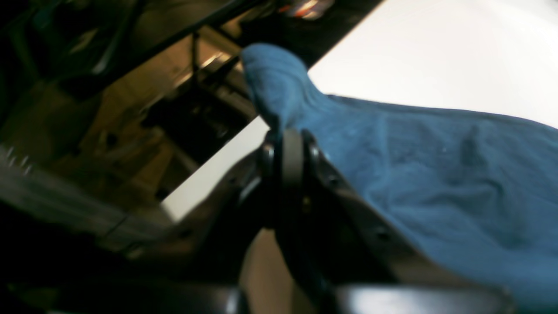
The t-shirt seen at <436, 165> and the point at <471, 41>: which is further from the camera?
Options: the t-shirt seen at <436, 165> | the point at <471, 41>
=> the point at <471, 41>
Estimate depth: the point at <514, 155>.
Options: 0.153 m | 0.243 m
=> 0.243 m
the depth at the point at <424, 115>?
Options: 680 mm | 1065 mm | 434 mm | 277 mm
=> 277 mm
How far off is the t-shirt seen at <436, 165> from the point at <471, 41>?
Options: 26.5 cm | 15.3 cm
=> 26.5 cm
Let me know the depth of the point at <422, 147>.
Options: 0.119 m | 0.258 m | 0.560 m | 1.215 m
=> 0.258 m
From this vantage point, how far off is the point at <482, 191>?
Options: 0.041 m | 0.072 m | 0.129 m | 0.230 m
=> 0.230 m
